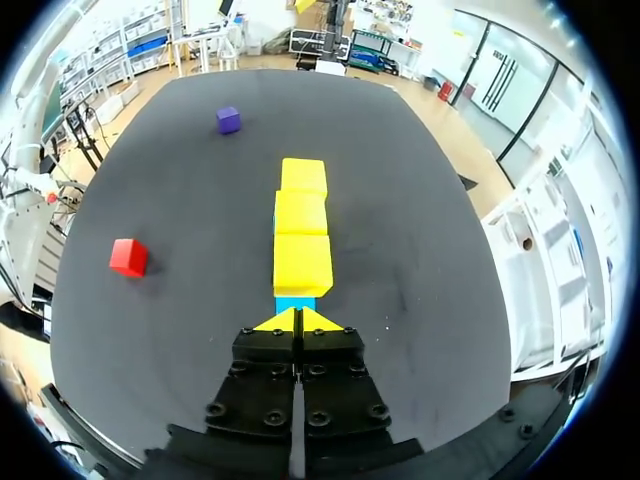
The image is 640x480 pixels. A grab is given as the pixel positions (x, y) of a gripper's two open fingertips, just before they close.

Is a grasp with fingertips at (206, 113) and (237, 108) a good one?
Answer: No

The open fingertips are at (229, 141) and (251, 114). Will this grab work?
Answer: No

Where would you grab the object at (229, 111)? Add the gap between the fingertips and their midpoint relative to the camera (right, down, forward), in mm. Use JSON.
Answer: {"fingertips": [[211, 127], [245, 120]], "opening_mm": 56, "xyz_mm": [-123, -172, 286]}

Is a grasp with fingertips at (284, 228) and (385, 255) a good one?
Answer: No

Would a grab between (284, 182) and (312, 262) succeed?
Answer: No

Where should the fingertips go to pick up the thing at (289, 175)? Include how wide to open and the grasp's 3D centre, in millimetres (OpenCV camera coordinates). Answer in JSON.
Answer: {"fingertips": [[259, 233], [332, 236]], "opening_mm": 52, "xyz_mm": [-8, 2, 150]}

